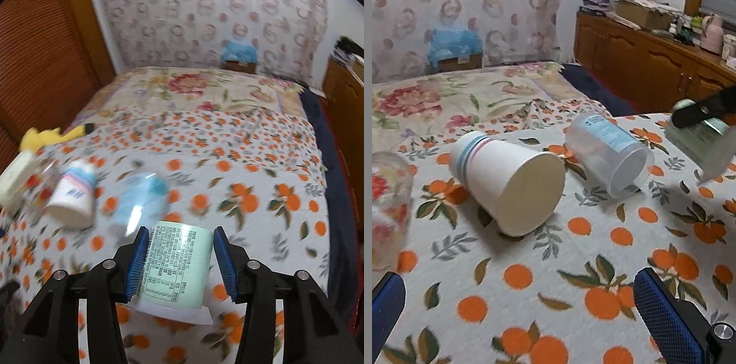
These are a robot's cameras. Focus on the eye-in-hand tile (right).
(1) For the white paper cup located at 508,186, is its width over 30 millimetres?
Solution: Yep
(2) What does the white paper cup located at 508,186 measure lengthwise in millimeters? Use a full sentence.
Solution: Measured end to end, the white paper cup located at 508,186 is approximately 97 millimetres.
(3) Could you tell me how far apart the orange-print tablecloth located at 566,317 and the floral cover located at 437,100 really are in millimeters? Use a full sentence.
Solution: The distance of the orange-print tablecloth located at 566,317 from the floral cover located at 437,100 is about 1051 millimetres.
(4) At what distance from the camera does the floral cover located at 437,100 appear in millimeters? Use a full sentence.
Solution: Looking through the camera, the floral cover located at 437,100 is about 1058 millimetres away.
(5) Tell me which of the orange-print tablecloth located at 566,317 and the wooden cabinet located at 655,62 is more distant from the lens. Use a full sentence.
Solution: Checking the orange-print tablecloth located at 566,317 against the wooden cabinet located at 655,62, the farther from the camera turns out to be the wooden cabinet.
